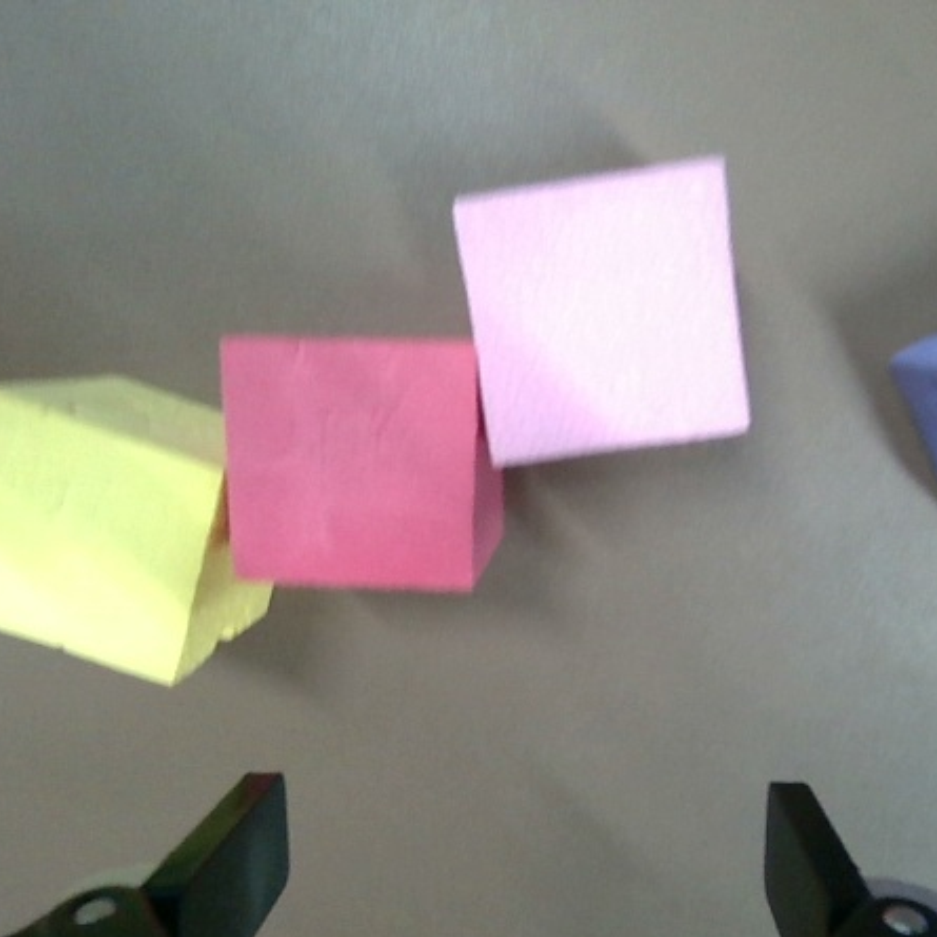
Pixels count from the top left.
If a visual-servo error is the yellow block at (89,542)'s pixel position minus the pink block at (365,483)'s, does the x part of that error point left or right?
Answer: left
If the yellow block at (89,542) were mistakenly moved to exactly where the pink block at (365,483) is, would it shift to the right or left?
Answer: right
